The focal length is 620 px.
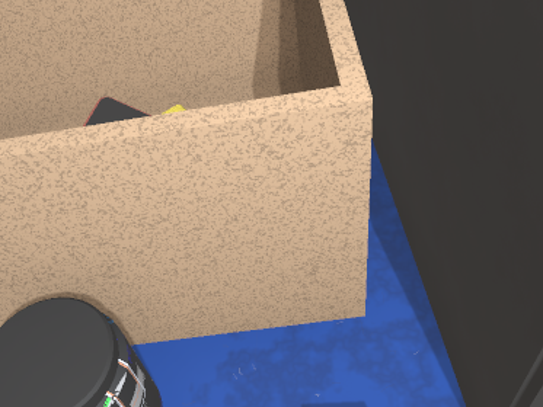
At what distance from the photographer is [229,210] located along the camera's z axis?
1.179ft

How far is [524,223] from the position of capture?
278 millimetres

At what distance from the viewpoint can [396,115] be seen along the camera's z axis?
0.478 metres

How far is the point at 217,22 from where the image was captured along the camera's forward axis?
1.947 ft

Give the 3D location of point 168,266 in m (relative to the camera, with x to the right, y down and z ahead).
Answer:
(-0.068, 0.042, 0.399)

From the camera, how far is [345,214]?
373 mm

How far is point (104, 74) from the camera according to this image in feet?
2.051

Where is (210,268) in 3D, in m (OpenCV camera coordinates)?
(-0.041, 0.043, 0.404)

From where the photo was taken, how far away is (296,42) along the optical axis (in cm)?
62.2

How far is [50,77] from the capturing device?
621 mm

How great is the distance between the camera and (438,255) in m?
0.427
